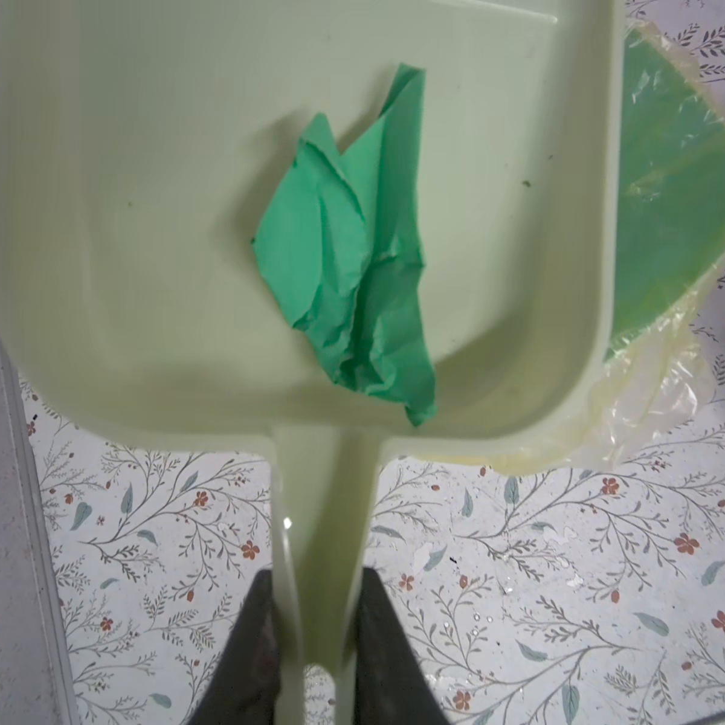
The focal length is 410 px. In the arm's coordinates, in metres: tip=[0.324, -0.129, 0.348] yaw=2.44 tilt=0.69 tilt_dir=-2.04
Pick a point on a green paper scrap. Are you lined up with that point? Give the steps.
Green paper scrap: pixel (347, 251)
Spot straight below the gripper: (311, 595)
Offset right in the image ~ 0.010 m
Offset up in the image ~ 0.078 m
Image right, in the arm's axes = (cos(yaw), sin(yaw)) = (cos(2.44), sin(2.44)) = (-0.764, 0.645)
Image up, in the arm's axes = (-sin(yaw), cos(yaw)) = (-0.645, -0.764)
Move = offset right * image right + offset up * image up = 0.010 * (-0.764, 0.645) + 0.078 * (-0.645, -0.764) = (-0.058, -0.053) m
Goal = tip + move = (0.324, -0.129) + (-0.058, -0.053) = (0.266, -0.182) m
Distance to move = sqrt((-0.058)**2 + (-0.053)**2) = 0.079 m
Lined up (within 0.02 m)? 0.079 >= 0.02, so no
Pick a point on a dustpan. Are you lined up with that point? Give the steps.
Dustpan: pixel (146, 251)
Spot straight below the gripper: (311, 595)
Offset right in the image ~ -0.038 m
Offset up in the image ~ 0.076 m
Image right, in the arm's axes = (cos(yaw), sin(yaw)) = (cos(2.44), sin(2.44)) = (-0.764, 0.645)
Image up, in the arm's axes = (-sin(yaw), cos(yaw)) = (-0.645, -0.764)
Move = offset right * image right + offset up * image up = -0.038 * (-0.764, 0.645) + 0.076 * (-0.645, -0.764) = (-0.020, -0.083) m
Goal = tip + move = (0.324, -0.129) + (-0.020, -0.083) = (0.304, -0.212) m
Distance to move = sqrt((-0.020)**2 + (-0.083)**2) = 0.085 m
Lined up (within 0.02 m)? 0.085 >= 0.02, so no
